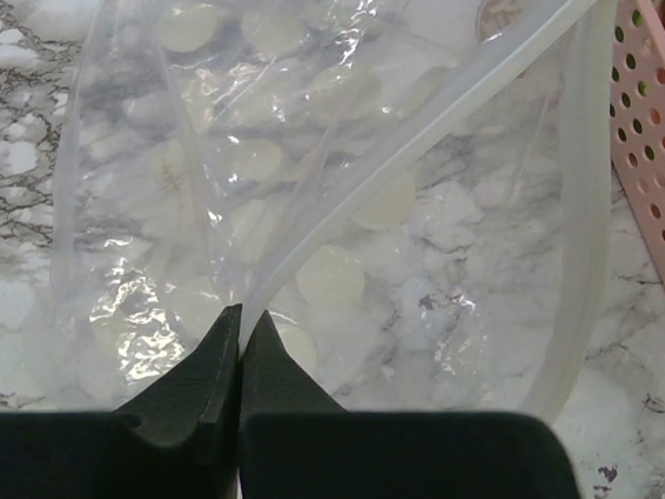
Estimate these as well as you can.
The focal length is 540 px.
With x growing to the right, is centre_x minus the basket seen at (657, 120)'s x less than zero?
yes
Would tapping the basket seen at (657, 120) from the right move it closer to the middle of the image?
yes
